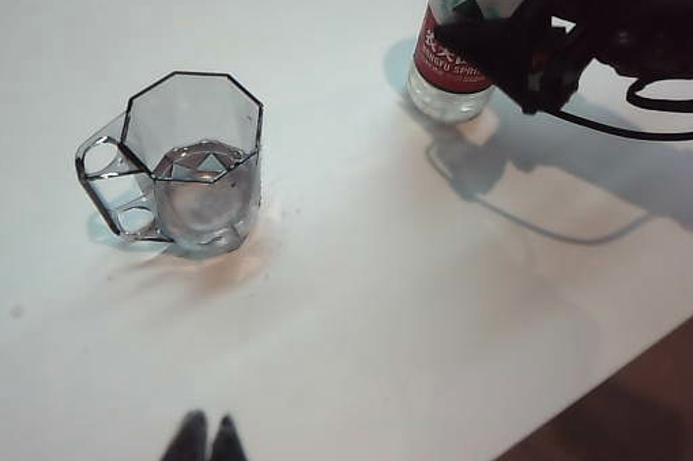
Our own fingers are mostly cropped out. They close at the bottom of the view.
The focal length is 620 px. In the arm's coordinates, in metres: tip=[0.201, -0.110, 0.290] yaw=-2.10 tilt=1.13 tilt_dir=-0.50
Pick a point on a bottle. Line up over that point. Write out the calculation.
Bottle: pixel (449, 72)
Going straight down, the gripper lands: below the picture
Offset right in the picture ≈ 0.119 m
Offset up in the picture ≈ 0.294 m
Picture right, in the arm's axes = (cos(yaw), sin(yaw)) = (cos(-2.10), sin(-2.10)) = (-0.505, -0.863)
Picture up, in the arm's axes = (-sin(yaw), cos(yaw)) = (0.863, -0.505)
Move = offset right * picture right + offset up * picture up = 0.119 * (-0.505, -0.863) + 0.294 * (0.863, -0.505) = (0.194, -0.251) m
Goal = tip + move = (0.201, -0.110) + (0.194, -0.251) = (0.395, -0.361) m
Distance to move = sqrt(0.194^2 + (-0.251)^2) = 0.317 m
Lined up already (within 0.02 m)? 0.317 >= 0.02, so no
